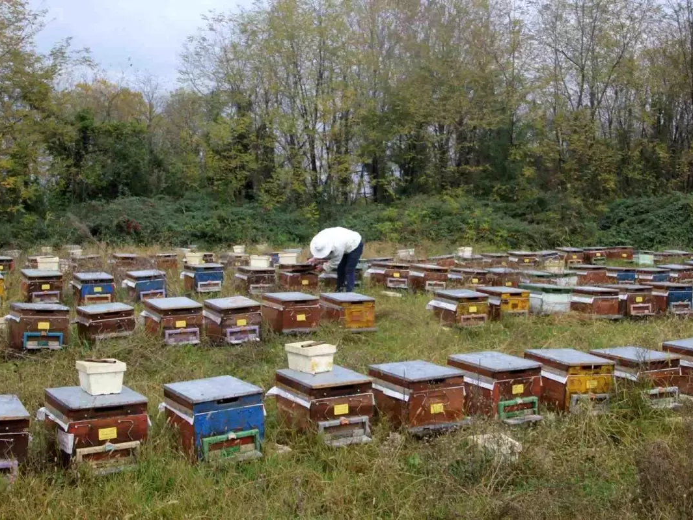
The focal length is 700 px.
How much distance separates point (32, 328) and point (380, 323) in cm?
409

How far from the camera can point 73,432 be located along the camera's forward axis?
3871 mm

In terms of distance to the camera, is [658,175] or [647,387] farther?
[658,175]

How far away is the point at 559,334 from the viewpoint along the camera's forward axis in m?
8.30

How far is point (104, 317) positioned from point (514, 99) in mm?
19324

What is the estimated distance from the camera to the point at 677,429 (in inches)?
199

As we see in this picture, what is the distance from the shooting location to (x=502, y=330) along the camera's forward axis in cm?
864

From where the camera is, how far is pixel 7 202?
1909 centimetres

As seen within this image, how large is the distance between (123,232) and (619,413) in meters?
16.1

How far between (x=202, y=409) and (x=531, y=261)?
447 inches

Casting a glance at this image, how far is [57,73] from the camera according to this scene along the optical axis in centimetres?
1963

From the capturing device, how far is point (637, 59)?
76.8 feet

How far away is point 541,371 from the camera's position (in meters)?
5.50

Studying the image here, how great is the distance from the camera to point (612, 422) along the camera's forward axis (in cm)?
517

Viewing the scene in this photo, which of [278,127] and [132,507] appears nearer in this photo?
[132,507]

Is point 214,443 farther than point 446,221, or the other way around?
point 446,221

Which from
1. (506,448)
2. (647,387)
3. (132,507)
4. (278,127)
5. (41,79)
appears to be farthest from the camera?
(278,127)

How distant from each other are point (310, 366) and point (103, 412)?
1.37 m

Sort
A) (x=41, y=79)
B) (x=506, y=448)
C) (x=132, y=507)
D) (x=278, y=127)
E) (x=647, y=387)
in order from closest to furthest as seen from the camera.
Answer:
(x=132, y=507) → (x=506, y=448) → (x=647, y=387) → (x=41, y=79) → (x=278, y=127)

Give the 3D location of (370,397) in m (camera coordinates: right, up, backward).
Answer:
(0.16, -0.92, -4.66)

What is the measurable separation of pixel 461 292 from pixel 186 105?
20.5 meters

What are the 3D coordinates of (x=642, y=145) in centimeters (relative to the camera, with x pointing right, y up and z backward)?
(1004, 388, -2388)

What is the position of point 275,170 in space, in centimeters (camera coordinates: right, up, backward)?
(-240, 302, -2364)
